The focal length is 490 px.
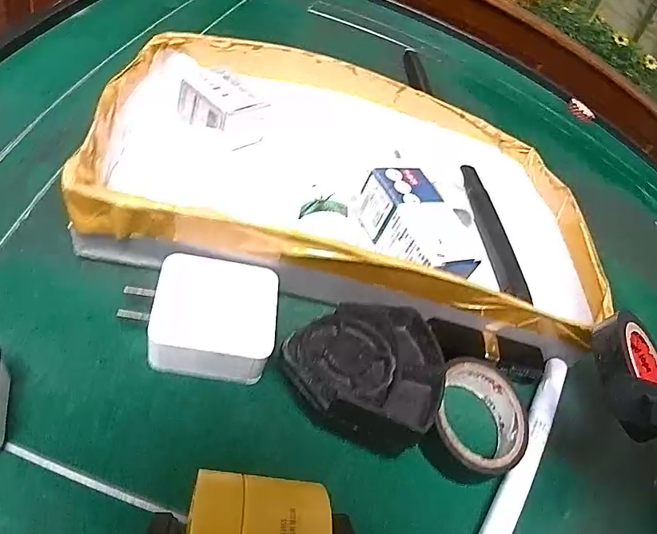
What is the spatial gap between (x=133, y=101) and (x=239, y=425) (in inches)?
8.25

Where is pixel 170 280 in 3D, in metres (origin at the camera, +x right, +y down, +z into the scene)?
(-0.064, 0.004, 0.195)

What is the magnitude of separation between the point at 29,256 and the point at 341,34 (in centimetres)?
40.5

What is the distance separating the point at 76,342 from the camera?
7.40 inches

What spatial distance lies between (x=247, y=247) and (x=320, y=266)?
0.105 ft

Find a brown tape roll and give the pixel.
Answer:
(483,419)

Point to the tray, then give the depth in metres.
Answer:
(335, 254), 0.204 metres

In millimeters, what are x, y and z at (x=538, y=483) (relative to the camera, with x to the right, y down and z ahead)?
(113, 103, 221)

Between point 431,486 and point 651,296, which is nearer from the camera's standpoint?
point 431,486

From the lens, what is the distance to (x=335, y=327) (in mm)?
206

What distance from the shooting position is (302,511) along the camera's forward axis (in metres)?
0.10

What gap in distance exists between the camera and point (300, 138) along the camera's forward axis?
0.32m

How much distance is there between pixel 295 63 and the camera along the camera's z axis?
1.086ft

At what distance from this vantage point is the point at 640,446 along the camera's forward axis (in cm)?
26.9

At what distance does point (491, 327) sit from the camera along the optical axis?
245 millimetres

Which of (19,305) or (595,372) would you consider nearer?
(19,305)

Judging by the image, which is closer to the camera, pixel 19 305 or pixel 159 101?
pixel 19 305

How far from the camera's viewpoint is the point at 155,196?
249 mm

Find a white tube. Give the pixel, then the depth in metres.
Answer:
(515,480), 0.202 metres

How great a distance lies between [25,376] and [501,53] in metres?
0.68
